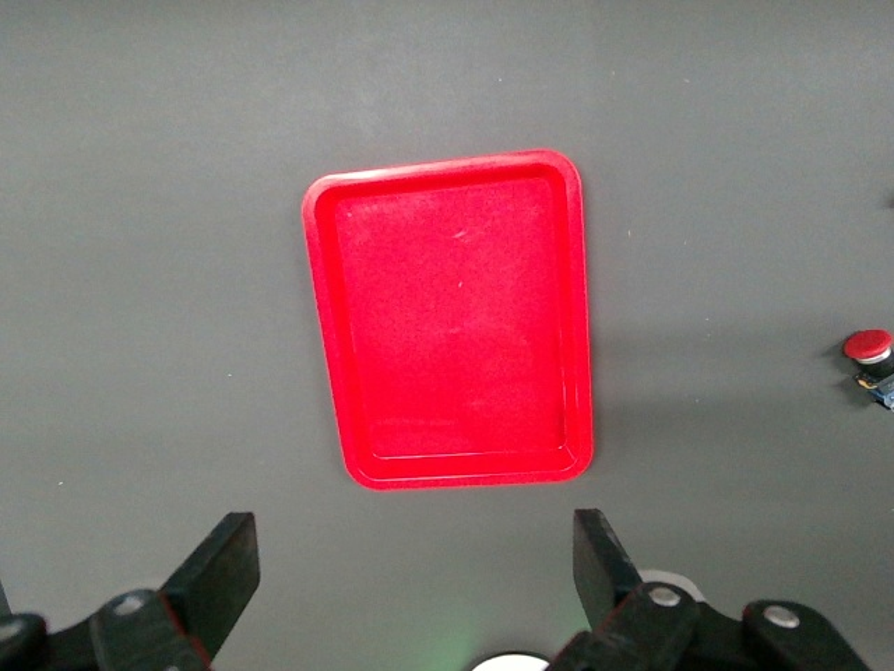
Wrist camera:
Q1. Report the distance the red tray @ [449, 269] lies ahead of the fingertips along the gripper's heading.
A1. I'd say 15.5 in.

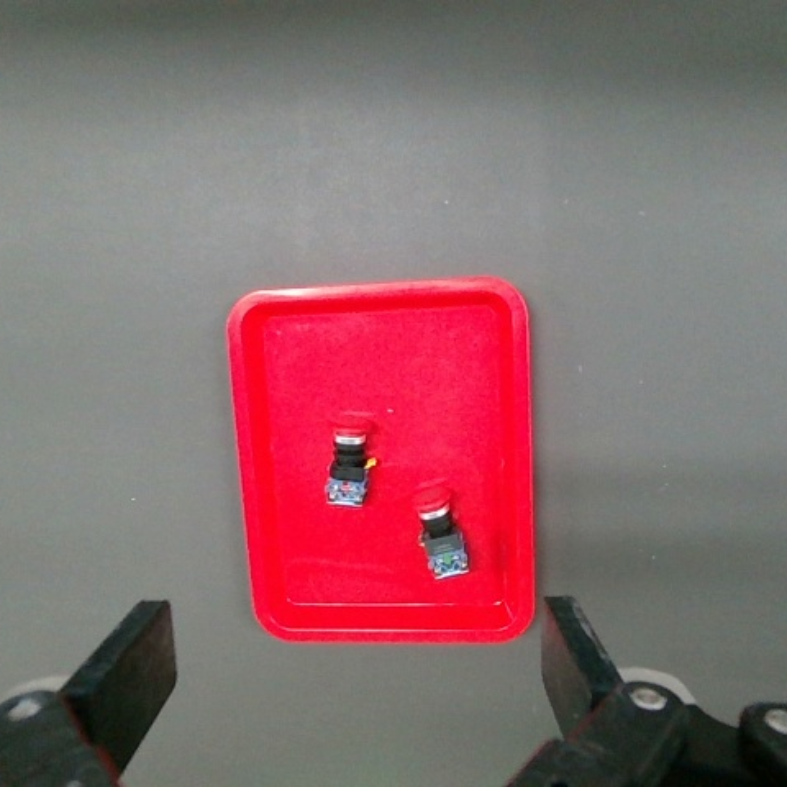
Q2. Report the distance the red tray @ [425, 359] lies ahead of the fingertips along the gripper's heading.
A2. I'd say 16.6 in.

